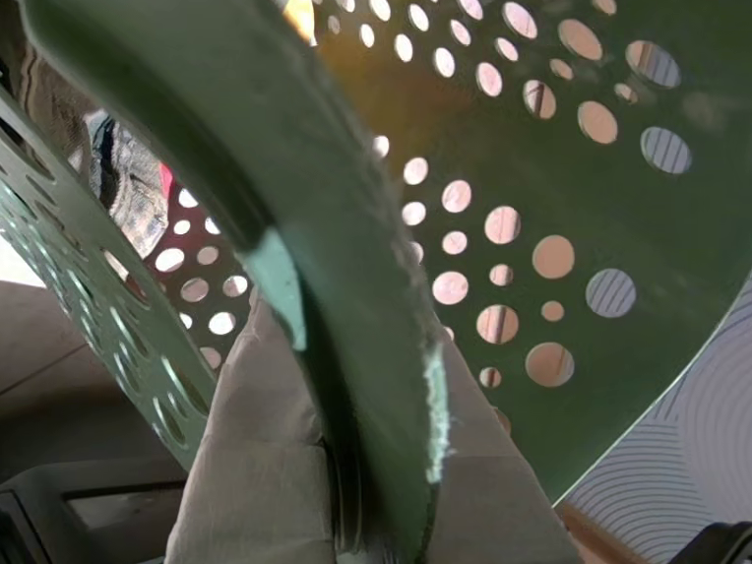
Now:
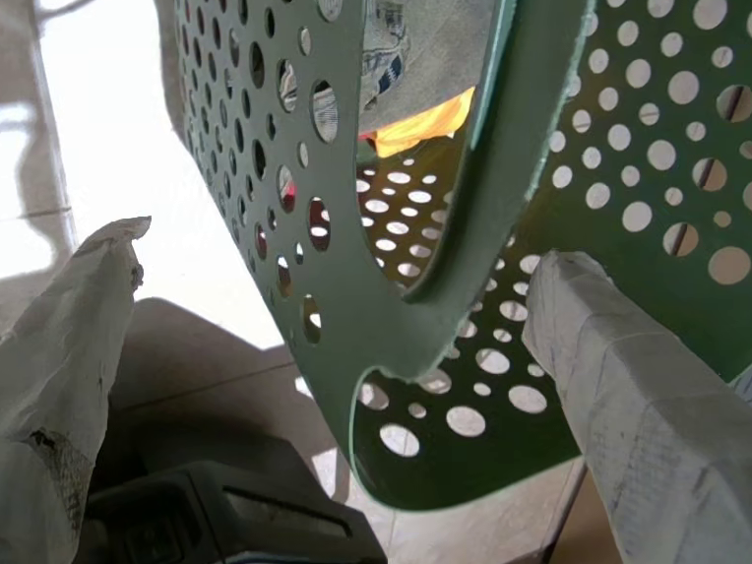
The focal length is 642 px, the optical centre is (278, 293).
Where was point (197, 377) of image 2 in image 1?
[40, 352]
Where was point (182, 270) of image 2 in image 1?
out of view
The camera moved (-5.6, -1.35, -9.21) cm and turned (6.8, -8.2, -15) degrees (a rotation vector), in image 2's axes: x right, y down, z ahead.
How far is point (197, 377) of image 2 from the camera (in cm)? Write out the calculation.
In image 1: (40, 352)
Lens distortion: small
Without the rotation = (40, 352) rotated by (-6.8, 8.2, 15) degrees = (120, 375)
Disparity in x = 120 - 197 = -77 px
Pixels from centre = 120 - 278 = -158 px
Depth = (focal length × move right - pixels from centre × move ahead) / disparity = (642 × (-5.6) - (-158) × (-9.21)) / (-77) = (-3595.2 - 1455.18) / (-77) = -5050.38 / (-77) = 65.6 cm
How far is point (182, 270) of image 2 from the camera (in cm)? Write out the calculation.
In image 1: out of view, so can't triangulate
Depth by eye ≈ 58.3 cm
